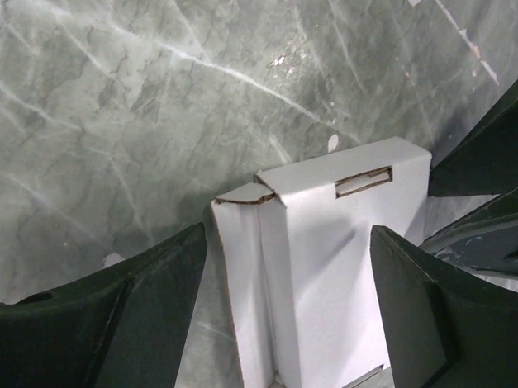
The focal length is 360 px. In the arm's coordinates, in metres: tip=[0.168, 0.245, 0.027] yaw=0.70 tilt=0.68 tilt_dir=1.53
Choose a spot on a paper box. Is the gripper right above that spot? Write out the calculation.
Paper box: at (296, 219)
Where the gripper would land: (287, 233)
Gap right in the image ≈ 0.001 m
Gap up in the image ≈ 0.009 m
Image right, in the arm's axes = (cos(yaw), sin(yaw)) = (cos(0.70), sin(0.70)) = (0.765, 0.644)
Image up, in the arm's axes = (-sin(yaw), cos(yaw)) = (-0.644, 0.765)
Move = gap right × image right + gap up × image up = 0.001 × (0.765, 0.644) + 0.009 × (-0.644, 0.765) = (-0.005, 0.008) m
Goal = tip + move = (0.168, 0.245) + (-0.005, 0.008) = (0.163, 0.253) m
Length of the move = √((-0.005)² + 0.008²) = 0.009 m
Lined up (within 0.02 m)? 0.009 < 0.02, so yes
